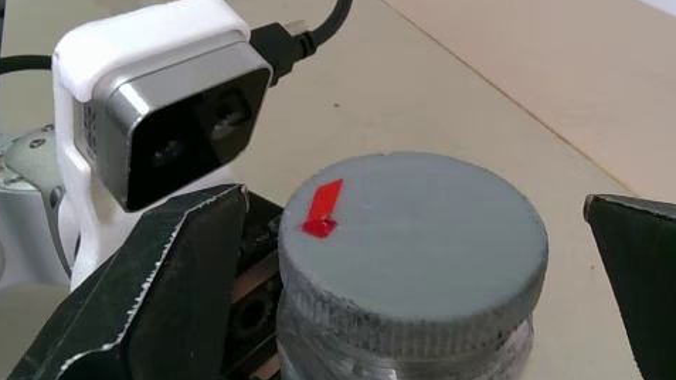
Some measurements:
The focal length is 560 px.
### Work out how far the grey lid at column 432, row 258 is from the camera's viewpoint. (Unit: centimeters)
about 9.1 centimeters

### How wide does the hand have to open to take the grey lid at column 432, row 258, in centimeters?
about 4.5 centimeters

